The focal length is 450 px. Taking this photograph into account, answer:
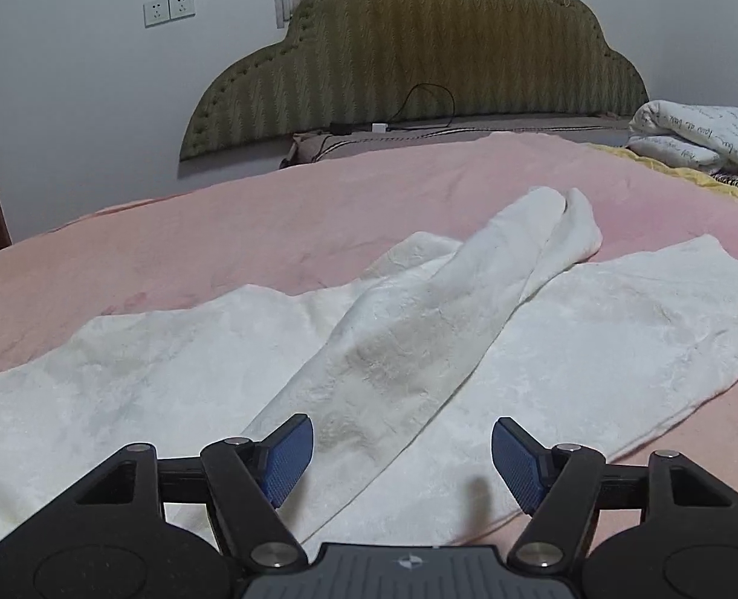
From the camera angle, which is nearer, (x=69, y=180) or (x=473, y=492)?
(x=473, y=492)

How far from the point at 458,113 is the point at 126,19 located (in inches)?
53.71

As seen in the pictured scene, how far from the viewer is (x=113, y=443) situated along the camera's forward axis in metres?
0.178

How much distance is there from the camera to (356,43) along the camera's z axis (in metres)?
1.503

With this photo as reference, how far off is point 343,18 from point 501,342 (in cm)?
161.3

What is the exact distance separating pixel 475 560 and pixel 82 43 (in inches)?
72.48

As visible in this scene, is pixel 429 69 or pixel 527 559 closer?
pixel 527 559

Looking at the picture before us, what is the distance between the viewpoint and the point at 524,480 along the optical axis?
109mm

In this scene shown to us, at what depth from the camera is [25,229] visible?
4.485 ft

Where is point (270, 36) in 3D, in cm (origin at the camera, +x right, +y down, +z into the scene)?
(-37.8, -96.1, 142.9)

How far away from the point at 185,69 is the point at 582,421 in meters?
1.668

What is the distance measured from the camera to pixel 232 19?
1360 millimetres

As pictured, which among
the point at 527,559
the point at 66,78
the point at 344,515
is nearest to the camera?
the point at 527,559

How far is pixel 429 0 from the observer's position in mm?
1488

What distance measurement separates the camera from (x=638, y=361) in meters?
0.240

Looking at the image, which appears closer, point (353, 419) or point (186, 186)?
point (353, 419)

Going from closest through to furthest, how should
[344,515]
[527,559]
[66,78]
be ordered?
[527,559], [344,515], [66,78]

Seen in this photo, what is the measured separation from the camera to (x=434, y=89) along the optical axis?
1.649m

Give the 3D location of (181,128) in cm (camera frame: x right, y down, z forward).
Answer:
(-68.8, -62.0, 146.3)

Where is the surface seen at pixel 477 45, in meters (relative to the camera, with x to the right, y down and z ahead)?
(0.420, -1.052, 1.613)

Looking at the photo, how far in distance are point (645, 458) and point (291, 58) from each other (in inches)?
65.17

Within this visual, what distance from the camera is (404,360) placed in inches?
8.60

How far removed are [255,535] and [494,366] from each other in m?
0.198
